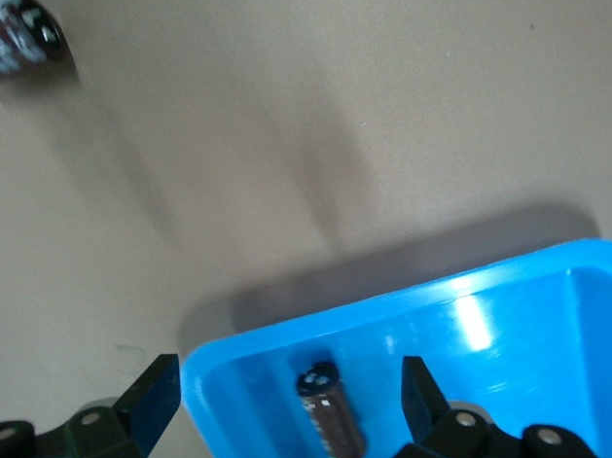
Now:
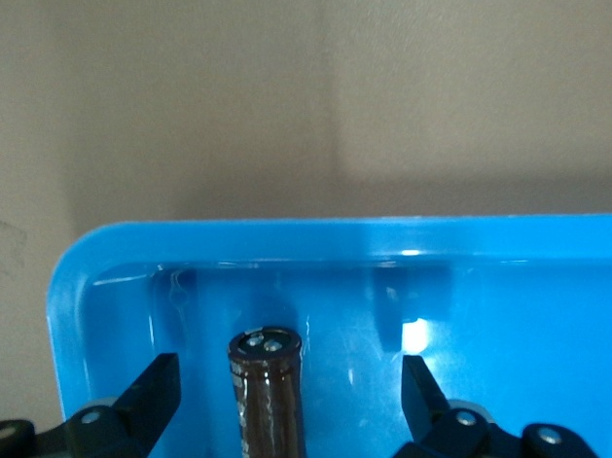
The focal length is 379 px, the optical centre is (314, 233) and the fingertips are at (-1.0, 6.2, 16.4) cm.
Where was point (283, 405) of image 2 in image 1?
[339, 414]
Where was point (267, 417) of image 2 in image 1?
[331, 424]
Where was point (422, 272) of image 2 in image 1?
[422, 312]
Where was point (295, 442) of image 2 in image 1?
[354, 431]
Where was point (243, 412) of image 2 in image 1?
[316, 424]
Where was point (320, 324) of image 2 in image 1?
[351, 352]
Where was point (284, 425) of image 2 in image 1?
[344, 425]
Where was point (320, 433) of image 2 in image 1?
[371, 415]
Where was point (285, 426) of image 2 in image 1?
[345, 425]
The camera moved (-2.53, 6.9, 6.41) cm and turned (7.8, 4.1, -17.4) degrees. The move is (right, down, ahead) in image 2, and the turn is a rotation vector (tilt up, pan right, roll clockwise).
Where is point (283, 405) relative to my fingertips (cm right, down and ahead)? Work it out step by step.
Same point in image 1: (339, 414)
Lens distortion: small
Without the rotation = (339, 414) rotated by (-7.8, -4.1, 17.4) degrees = (245, 477)
Parallax in y = 477 - 405 = 72 px
Pixels from centre = 477 - 233 = 244 px
Depth = (focal length · move down - pixels from centre · move ahead) / parallax = (379 · 6.9 - 244 · 6.41) / 72 = (2615.1 - 1564.04) / 72 = 1051.06 / 72 = 14.6 cm
Right of the camera = (x - centre x) · depth / focal length = (283 - 314) · 14.6 / 379 = -1.2 cm
Down from the camera = (y - centre y) · depth / focal length = (405 - 233) · 14.6 / 379 = 6.6 cm
Offset = (right, down, depth) - fingertips = (-1.2, 6.6, 14.6) - (-1.0, 6.2, 16.4) = (-0.2, 0.4, -1.8) cm
Between the fingers? yes
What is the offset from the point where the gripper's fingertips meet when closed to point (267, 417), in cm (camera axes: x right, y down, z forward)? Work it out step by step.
Same point in image 1: (331, 424)
Lens distortion: small
Without the rotation = (331, 424) rotated by (-7.8, -4.1, 17.4) degrees = (233, 486)
Parallax in y = 486 - 417 = 69 px
Pixels from centre = 486 - 233 = 253 px
Depth = (focal length · move down - pixels from centre · move ahead) / parallax = (379 · 6.9 - 253 · 6.41) / 69 = (2615.1 - 1621.73) / 69 = 993.37 / 69 = 14.4 cm
Right of the camera = (x - centre x) · depth / focal length = (267 - 314) · 14.4 / 379 = -1.8 cm
Down from the camera = (y - centre y) · depth / focal length = (417 - 233) · 14.4 / 379 = 7.0 cm
Offset = (right, down, depth) - fingertips = (-1.8, 7.0, 14.4) - (-1.0, 6.2, 16.4) = (-0.8, 0.8, -2.0) cm
Between the fingers? yes
